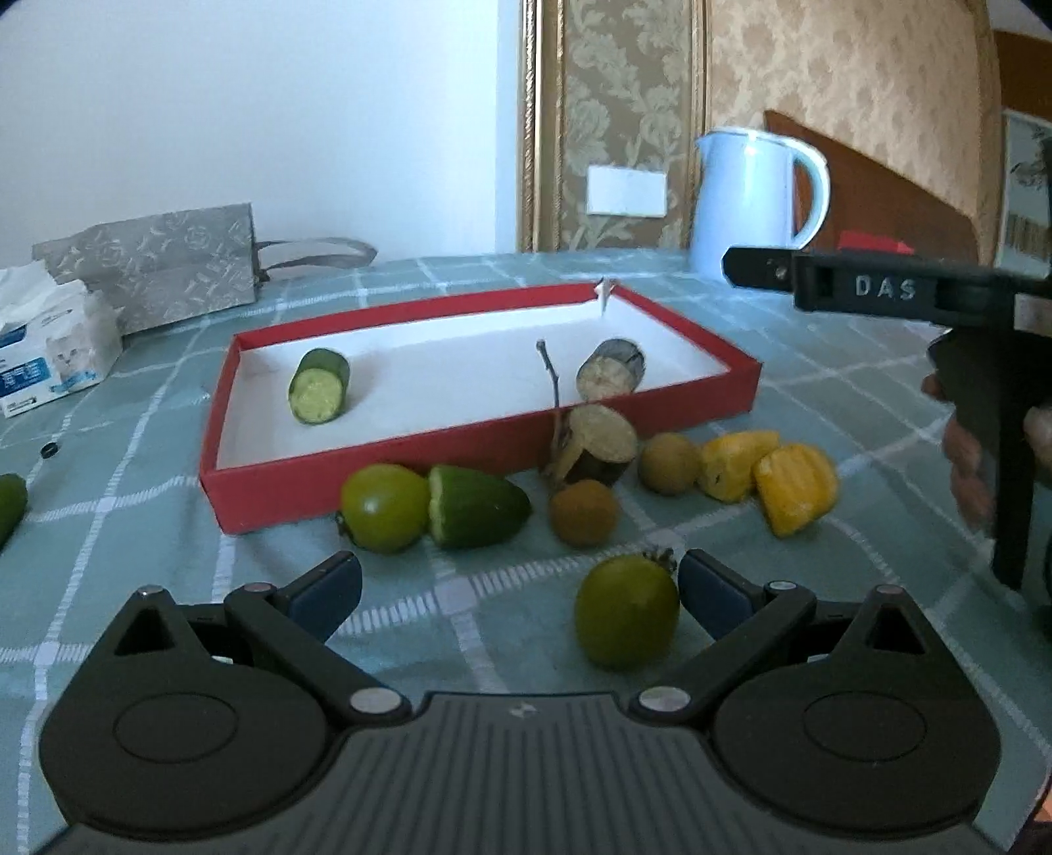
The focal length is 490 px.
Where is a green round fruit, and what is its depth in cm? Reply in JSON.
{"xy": [385, 500], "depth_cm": 17.4}
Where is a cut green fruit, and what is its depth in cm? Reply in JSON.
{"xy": [477, 509], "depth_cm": 18.1}
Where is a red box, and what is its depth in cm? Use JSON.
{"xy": [264, 491], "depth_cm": 18.3}
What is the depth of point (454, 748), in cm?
5.1
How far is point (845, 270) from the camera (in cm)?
14.2
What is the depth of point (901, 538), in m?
0.19
